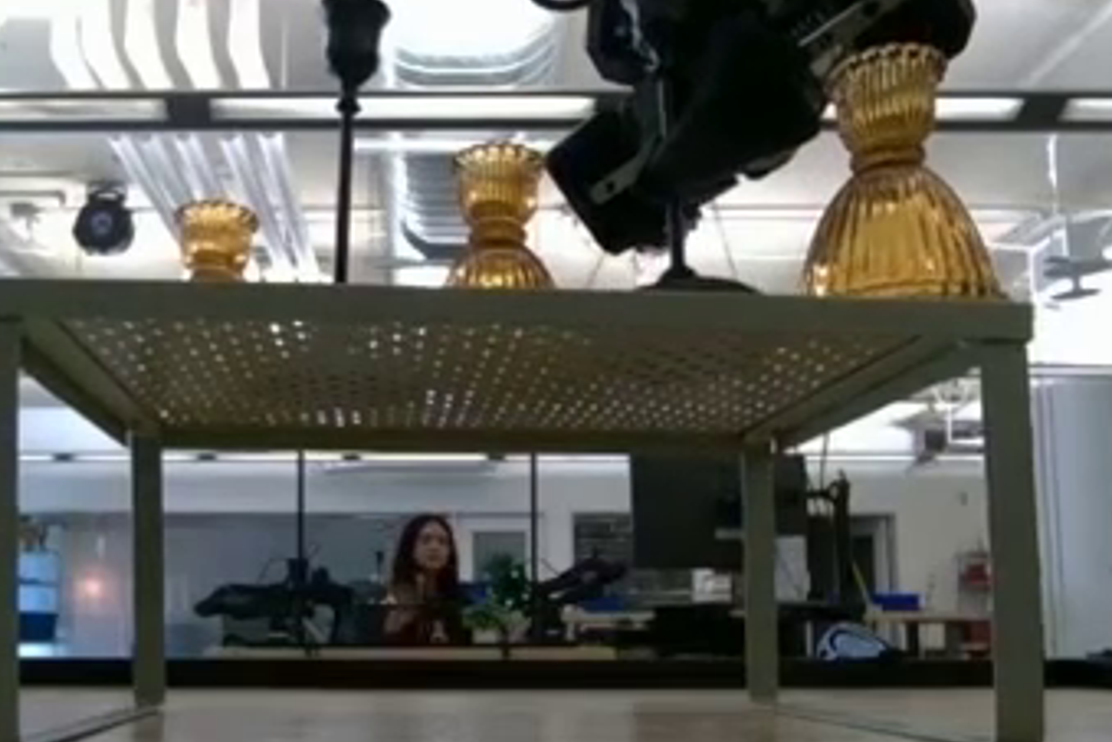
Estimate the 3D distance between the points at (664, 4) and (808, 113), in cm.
8.6
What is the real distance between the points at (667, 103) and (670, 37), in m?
0.05
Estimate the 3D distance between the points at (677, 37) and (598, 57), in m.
0.10
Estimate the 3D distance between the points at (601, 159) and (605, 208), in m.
0.03
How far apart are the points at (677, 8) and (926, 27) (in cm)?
10.4
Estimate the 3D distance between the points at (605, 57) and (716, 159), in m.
0.17
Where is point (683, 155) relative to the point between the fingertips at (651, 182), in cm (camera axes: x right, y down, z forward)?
1.3, -1.1, 0.2
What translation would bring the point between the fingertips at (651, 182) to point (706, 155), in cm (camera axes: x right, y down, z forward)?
2.3, -1.2, 0.6
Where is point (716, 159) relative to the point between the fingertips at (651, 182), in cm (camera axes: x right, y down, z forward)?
2.8, -1.2, 0.8
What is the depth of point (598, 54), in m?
0.56
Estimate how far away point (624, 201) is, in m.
0.53
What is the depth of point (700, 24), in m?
0.47
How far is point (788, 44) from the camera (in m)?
0.43
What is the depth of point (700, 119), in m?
0.42
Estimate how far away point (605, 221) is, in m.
0.54
